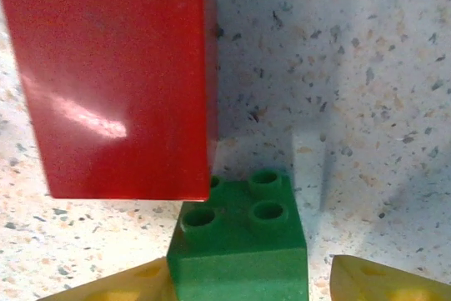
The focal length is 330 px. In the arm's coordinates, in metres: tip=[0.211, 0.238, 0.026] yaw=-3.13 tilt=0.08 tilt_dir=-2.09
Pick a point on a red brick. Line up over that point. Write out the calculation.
Red brick: at (119, 89)
Spot straight below the gripper: (258, 272)
Error right in the image: about -0.024 m
Error up in the image: about 0.056 m
Image right, in the arm's axes = (cos(yaw), sin(yaw)) = (cos(-3.13), sin(-3.13)) = (-1.000, -0.012)
Image up, in the arm's axes = (-sin(yaw), cos(yaw)) = (0.012, -1.000)
Move = error right * image right + error up * image up = -0.024 * (-1.000, -0.012) + 0.056 * (0.012, -1.000) = (0.025, -0.056) m
Target = tip + move = (0.211, 0.238) + (0.025, -0.056) = (0.236, 0.182) m
Length of the move = sqrt(0.025^2 + (-0.056)^2) = 0.061 m
Lined up already (within 0.02 m)? 0.061 >= 0.02, so no
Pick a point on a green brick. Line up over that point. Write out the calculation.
Green brick: at (240, 273)
Spot straight below the gripper: (258, 272)
Error right in the image: about -0.004 m
Error up in the image: about 0.012 m
Image right, in the arm's axes = (cos(yaw), sin(yaw)) = (cos(-3.13), sin(-3.13)) = (-1.000, -0.012)
Image up, in the arm's axes = (-sin(yaw), cos(yaw)) = (0.012, -1.000)
Move = error right * image right + error up * image up = -0.004 * (-1.000, -0.012) + 0.012 * (0.012, -1.000) = (0.004, -0.012) m
Target = tip + move = (0.211, 0.238) + (0.004, -0.012) = (0.215, 0.226) m
Length of the move = sqrt(0.004^2 + (-0.012)^2) = 0.013 m
Lined up already (within 0.02 m)? 0.013 < 0.02, so yes
